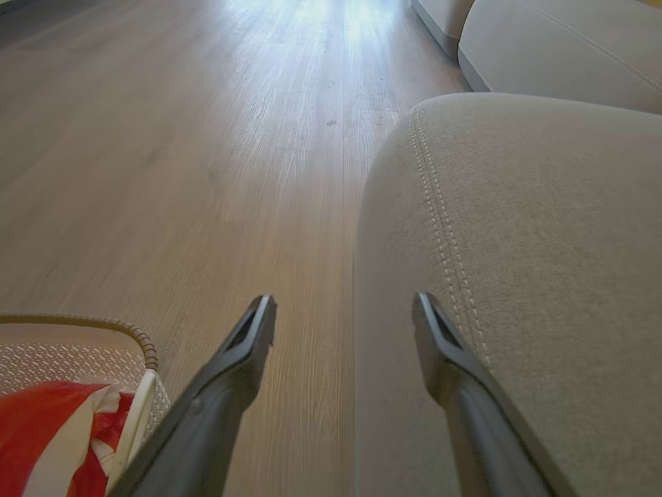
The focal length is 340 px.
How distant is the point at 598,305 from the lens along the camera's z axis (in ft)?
0.527

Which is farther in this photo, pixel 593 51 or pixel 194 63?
pixel 194 63

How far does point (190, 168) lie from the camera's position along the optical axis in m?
0.797

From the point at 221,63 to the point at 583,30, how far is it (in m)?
1.095

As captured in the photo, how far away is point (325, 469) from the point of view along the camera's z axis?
412 millimetres

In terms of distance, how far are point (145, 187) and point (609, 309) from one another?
31.72 inches

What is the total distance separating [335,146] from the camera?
2.955 ft

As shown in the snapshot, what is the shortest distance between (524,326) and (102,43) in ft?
5.624

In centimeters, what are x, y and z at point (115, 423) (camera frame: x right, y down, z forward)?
(-22.6, 18.4, 35.9)

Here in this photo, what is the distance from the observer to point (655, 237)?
185 millimetres

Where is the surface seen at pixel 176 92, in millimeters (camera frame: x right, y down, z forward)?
(-474, -479, 1054)

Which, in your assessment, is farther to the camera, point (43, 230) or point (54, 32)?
point (54, 32)

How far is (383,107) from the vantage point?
1085mm

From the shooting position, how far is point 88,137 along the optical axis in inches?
33.86

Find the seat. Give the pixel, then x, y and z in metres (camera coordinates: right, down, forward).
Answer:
[589, 242], at (0.146, -0.003, 0.187)

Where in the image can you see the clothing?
(3, 442)

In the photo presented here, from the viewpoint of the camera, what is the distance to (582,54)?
641 millimetres

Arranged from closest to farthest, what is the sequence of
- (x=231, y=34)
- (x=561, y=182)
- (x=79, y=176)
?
(x=561, y=182), (x=79, y=176), (x=231, y=34)

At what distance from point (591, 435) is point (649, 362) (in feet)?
0.146
